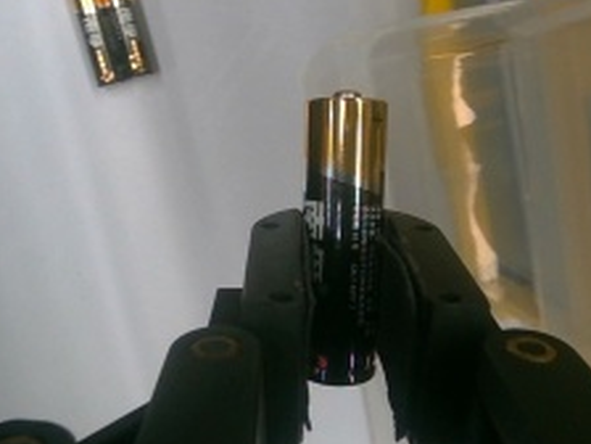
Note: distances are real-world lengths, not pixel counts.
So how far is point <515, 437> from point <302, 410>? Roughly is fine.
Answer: I'd say 3cm.
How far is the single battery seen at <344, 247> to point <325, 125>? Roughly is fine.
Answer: Straight line: 2cm.
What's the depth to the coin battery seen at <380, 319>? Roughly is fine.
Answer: The camera can't see the coin battery from here.
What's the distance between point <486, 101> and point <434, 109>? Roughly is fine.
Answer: They're about 4cm apart.
